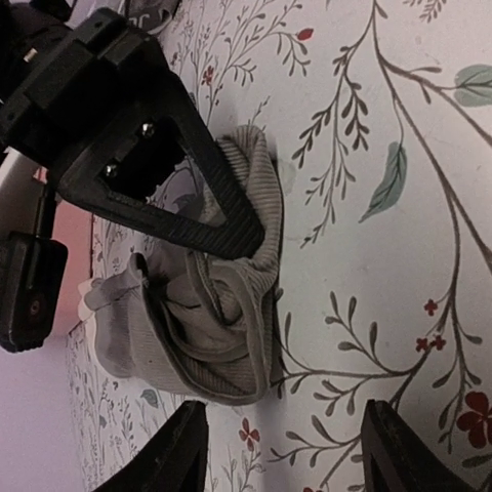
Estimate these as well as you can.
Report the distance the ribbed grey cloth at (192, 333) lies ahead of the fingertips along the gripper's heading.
The ribbed grey cloth at (192, 333) lies ahead of the gripper tips, along the gripper axis, by 2.4 inches.
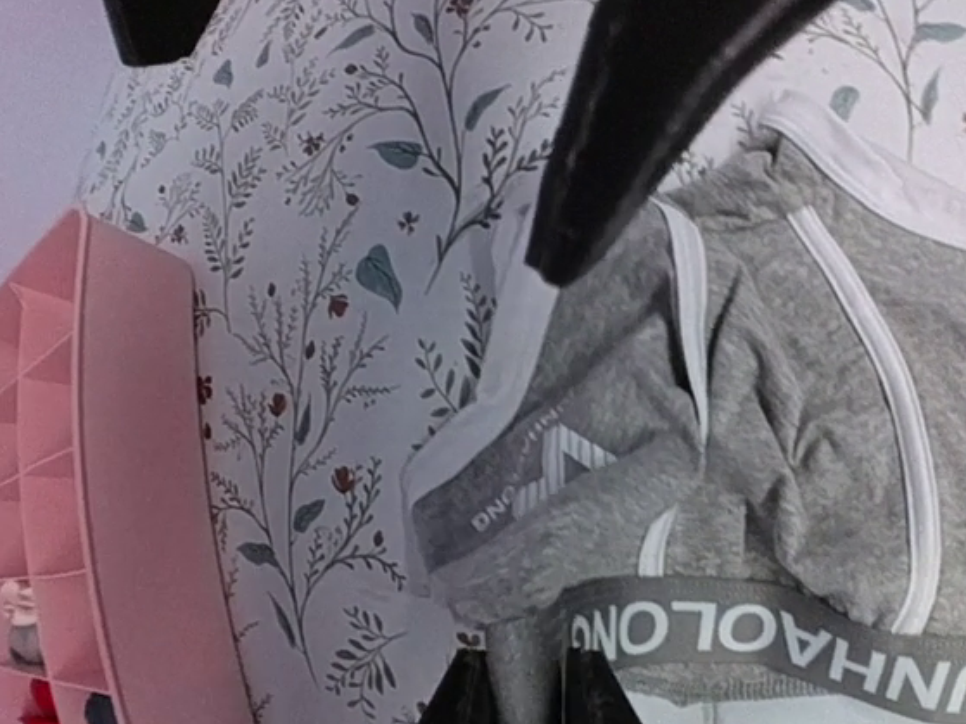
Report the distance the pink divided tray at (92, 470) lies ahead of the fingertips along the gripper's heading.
The pink divided tray at (92, 470) lies ahead of the gripper tips, along the gripper axis, by 4.0 inches.
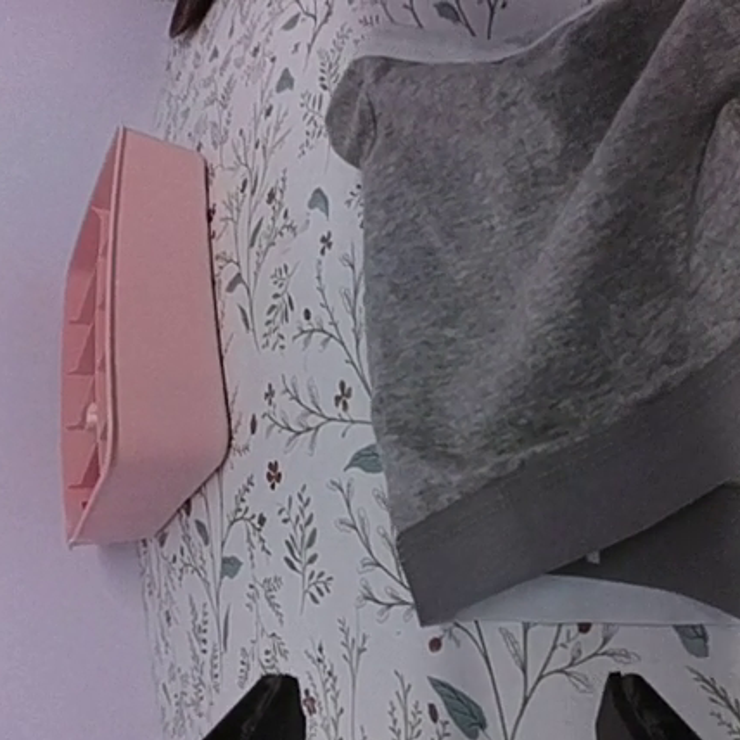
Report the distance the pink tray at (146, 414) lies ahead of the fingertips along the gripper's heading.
The pink tray at (146, 414) lies ahead of the gripper tips, along the gripper axis, by 8.7 inches.
